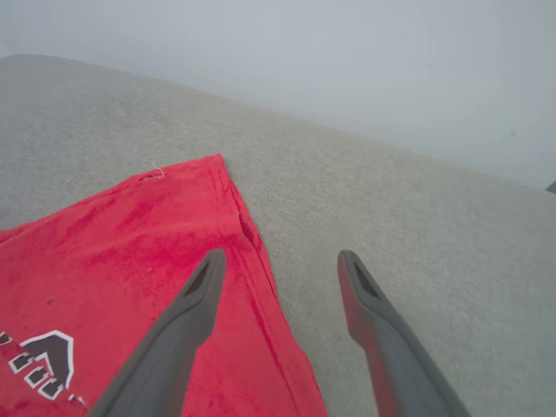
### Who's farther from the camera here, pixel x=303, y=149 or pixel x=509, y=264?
pixel x=303, y=149

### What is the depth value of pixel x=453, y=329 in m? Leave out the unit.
0.22

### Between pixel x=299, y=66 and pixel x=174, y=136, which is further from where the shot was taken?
pixel x=299, y=66

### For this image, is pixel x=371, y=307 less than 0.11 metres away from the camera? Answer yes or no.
yes

